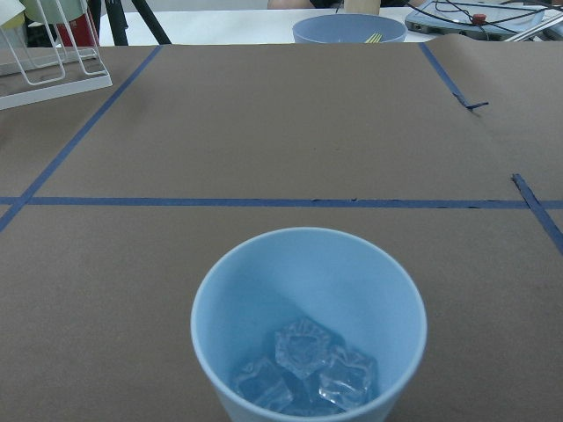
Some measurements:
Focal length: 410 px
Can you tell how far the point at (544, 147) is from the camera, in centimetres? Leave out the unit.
37.4
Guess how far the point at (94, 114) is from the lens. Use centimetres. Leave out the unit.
45.4
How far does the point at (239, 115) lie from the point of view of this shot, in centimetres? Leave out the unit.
44.2
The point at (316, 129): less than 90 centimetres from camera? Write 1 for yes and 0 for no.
1
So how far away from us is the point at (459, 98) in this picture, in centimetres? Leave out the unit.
45.8
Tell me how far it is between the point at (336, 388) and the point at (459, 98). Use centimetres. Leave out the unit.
39.3
